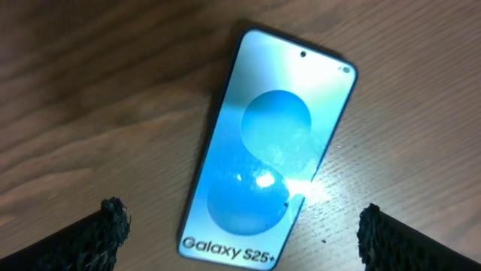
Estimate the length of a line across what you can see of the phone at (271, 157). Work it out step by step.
Actual size ≈ 7.5 cm
Endpoints: (210, 138), (316, 171)
Size in the image = √((316 - 210)² + (171 - 138)²) = 111 px
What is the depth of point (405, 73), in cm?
16.0
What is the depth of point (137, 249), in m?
0.176
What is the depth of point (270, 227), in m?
0.173
